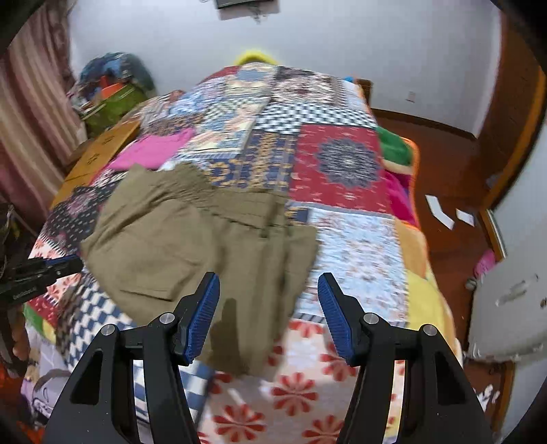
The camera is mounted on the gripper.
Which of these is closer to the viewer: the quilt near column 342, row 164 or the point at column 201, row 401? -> point at column 201, row 401
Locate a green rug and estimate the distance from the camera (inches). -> green rug not found
